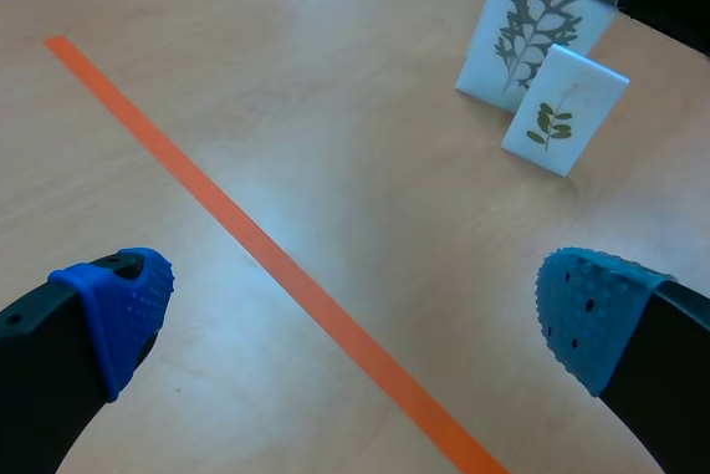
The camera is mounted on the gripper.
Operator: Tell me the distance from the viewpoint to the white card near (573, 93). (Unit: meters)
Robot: About 0.368m from the camera.
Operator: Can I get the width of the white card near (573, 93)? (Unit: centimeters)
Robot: About 6.0cm across.
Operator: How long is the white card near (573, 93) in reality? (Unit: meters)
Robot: Roughly 0.090m at its longest.
